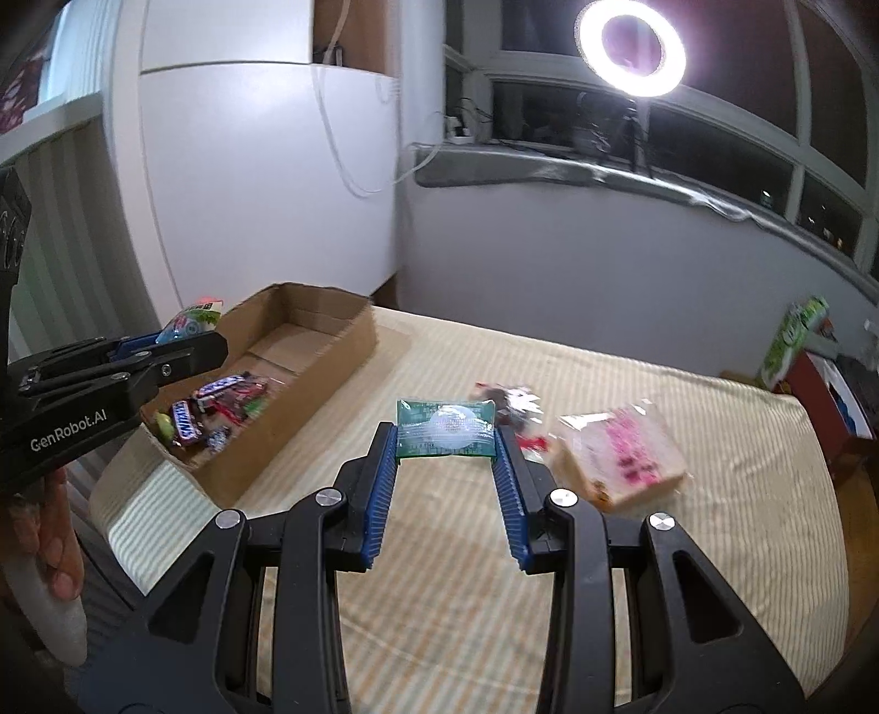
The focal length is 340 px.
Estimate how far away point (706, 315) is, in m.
0.652
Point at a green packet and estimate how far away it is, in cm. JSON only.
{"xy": [428, 427], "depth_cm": 11.2}
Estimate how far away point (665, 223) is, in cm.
58.7
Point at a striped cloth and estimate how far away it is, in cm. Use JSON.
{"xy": [444, 628], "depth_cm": 15.3}
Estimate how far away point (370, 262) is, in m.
0.741
